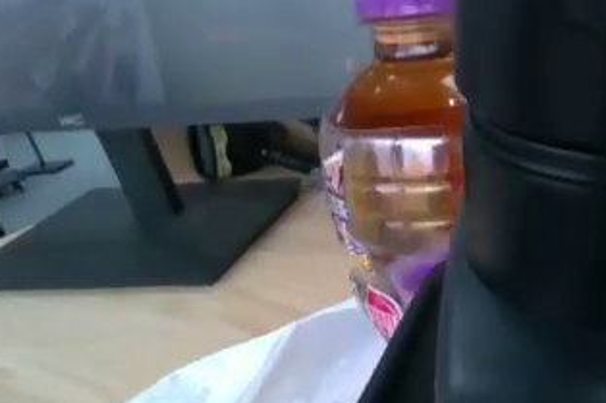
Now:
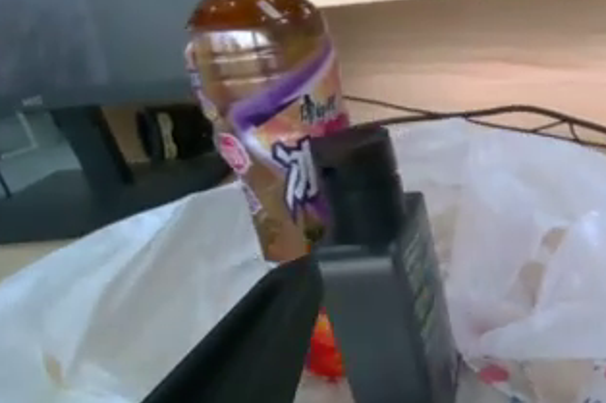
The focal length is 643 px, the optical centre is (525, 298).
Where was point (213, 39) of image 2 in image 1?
[374, 151]
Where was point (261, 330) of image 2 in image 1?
on the gripper
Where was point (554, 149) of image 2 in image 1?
out of view
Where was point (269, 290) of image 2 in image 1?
on the gripper
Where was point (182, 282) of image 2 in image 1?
out of view
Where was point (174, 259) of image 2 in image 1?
out of view
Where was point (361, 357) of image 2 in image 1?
out of view
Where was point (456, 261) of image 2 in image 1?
out of view
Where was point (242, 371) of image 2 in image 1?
on the gripper
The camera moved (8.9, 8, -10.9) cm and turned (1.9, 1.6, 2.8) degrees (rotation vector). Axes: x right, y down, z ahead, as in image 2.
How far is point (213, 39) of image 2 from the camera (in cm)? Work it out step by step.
Same point in image 1: (374, 151)
Lens distortion: small
Corrected for the turn = (374, 151) rotated by (-1.9, -1.6, -2.8) degrees = (350, 180)
Disparity in y = 180 - 39 = 141 px
Pixels from centre = 180 - 298 = -118 px
Depth = (focal length * move down - pixels from centre * move ahead) / disparity = (643 * 8 - (-118) * (-10.9)) / 141 = (5144 - 1286.2) / 141 = 3857.8 / 141 = 27.4 cm
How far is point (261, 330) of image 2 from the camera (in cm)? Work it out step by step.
Same point in image 1: it moves with the camera, so can't triangulate
Depth by eye ≈ 9.9 cm
